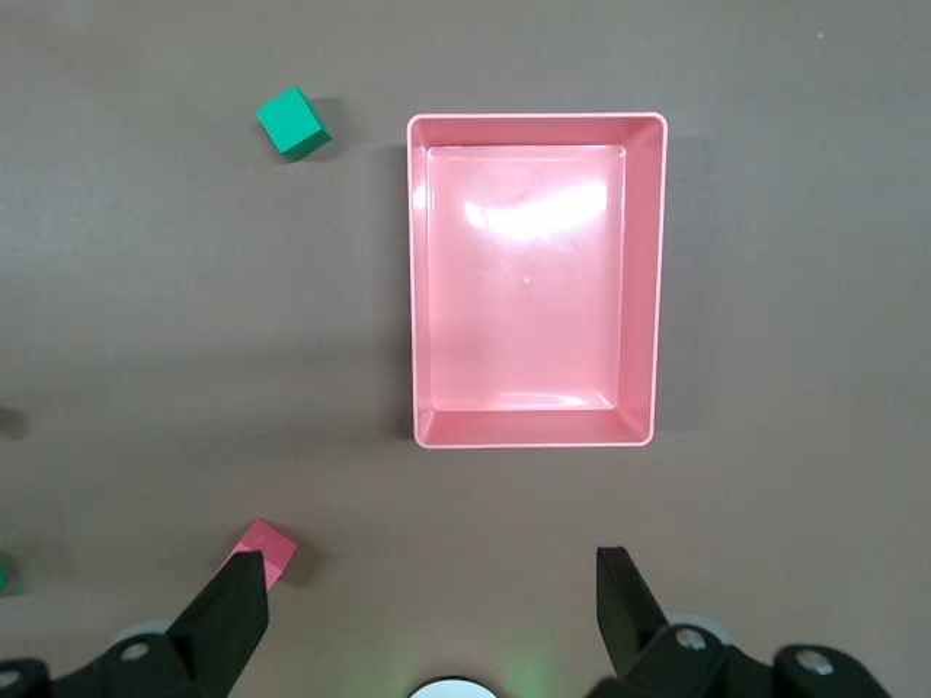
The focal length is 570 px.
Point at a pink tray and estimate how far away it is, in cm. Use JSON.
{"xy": [538, 207], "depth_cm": 62.3}
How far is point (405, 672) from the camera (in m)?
0.725
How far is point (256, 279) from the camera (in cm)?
63.8
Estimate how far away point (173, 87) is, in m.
0.601
